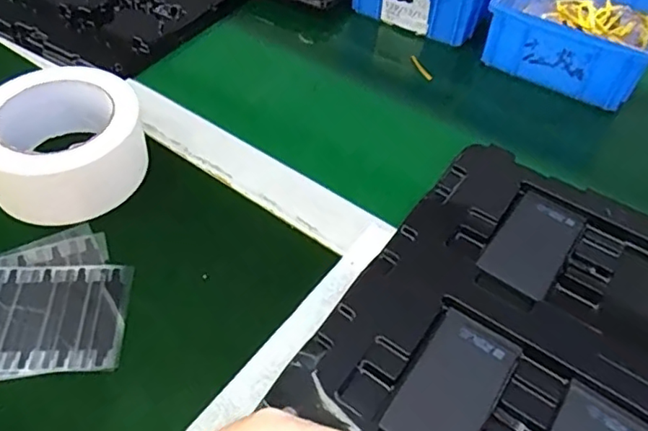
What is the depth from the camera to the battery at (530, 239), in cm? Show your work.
Opposite edges: (553, 202), (507, 285)
True span across the line of sight ≈ 6.4 cm
Apparent span = √((553 − 507)² + (285 − 202)²) = 95 px
Focal length ≈ 580 px
Depth = focal length × true span / apparent span = 580 × 6.4 / 95 = 39.1 cm
